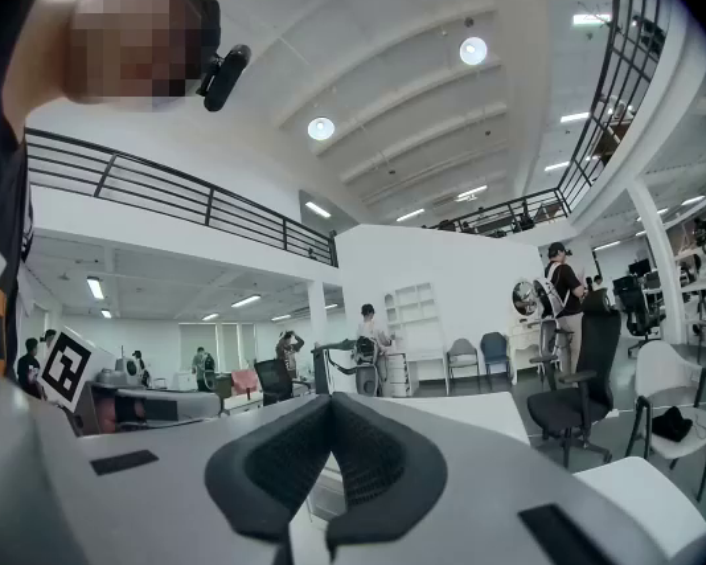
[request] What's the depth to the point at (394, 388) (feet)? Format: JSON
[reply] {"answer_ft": 9.8}
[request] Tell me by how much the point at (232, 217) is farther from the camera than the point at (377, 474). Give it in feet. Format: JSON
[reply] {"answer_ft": 9.4}
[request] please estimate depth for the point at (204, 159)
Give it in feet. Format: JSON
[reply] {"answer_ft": 8.6}
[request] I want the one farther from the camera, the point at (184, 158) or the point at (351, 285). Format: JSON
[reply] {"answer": "point at (351, 285)"}
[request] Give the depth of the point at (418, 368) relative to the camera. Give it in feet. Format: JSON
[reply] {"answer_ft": 11.7}
